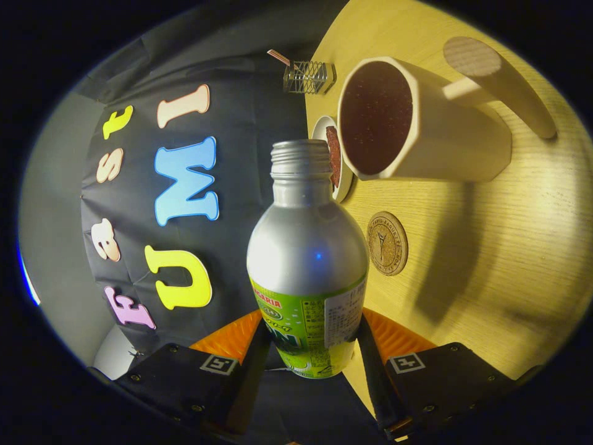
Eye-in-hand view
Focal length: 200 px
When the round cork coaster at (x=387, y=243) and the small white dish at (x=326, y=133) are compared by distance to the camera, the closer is the round cork coaster.
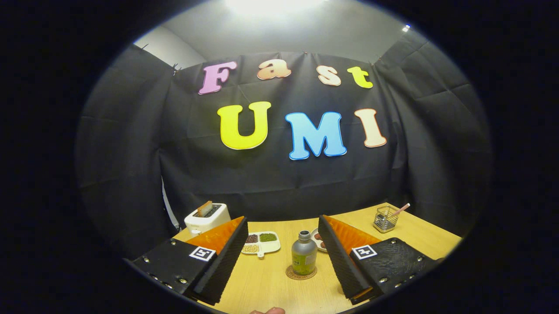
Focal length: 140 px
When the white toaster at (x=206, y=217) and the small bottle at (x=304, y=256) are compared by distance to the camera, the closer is the small bottle.
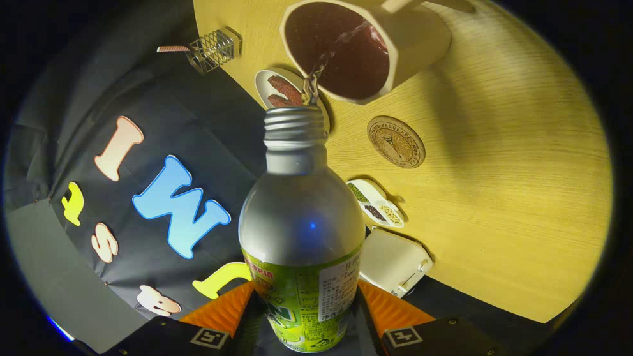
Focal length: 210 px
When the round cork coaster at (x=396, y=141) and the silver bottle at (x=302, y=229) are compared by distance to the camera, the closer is the silver bottle.
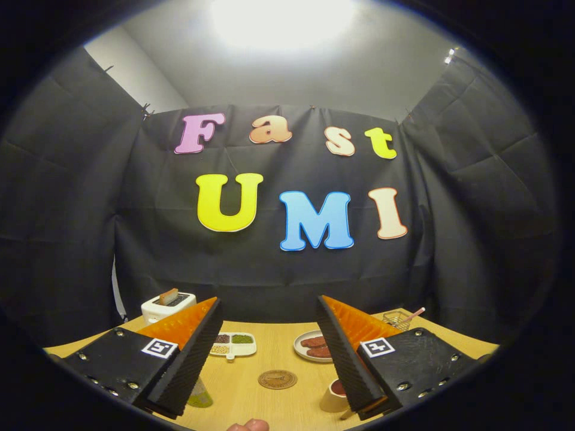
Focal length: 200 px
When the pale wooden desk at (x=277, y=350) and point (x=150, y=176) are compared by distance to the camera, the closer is the pale wooden desk at (x=277, y=350).
